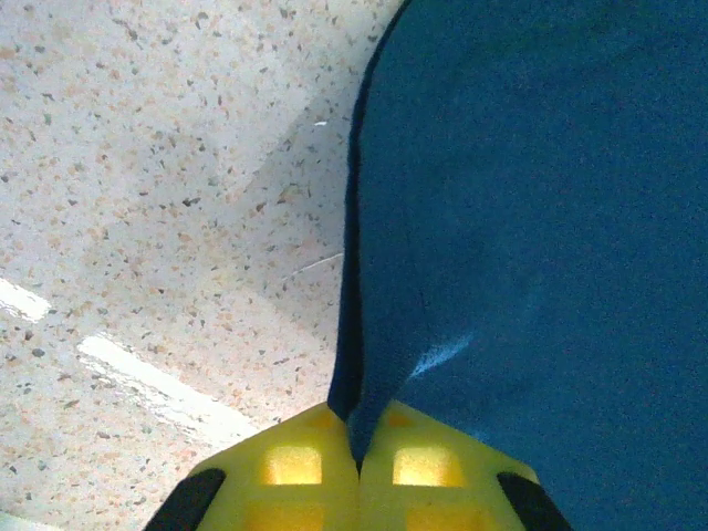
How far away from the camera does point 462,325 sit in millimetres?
200

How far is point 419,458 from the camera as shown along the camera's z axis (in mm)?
71

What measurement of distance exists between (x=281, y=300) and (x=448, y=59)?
0.403 ft

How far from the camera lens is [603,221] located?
21.2 centimetres

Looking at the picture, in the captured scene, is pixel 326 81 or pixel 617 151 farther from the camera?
pixel 617 151

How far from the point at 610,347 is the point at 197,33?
24.2 cm

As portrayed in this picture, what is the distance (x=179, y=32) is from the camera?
149mm

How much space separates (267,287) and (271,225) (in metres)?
0.026

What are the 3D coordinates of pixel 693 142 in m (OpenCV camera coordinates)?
(0.169, -0.061, 0.212)

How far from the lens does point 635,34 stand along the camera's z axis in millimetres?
198

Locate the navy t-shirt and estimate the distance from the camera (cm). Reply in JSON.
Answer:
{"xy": [531, 221], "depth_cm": 20.3}

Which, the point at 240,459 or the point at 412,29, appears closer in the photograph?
the point at 240,459

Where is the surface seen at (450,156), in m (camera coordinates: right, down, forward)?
(0.042, -0.047, 0.185)

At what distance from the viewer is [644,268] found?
8.75 inches

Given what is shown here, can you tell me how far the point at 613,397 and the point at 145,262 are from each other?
24.4cm

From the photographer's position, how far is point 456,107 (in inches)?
7.17

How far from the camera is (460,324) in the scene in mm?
199
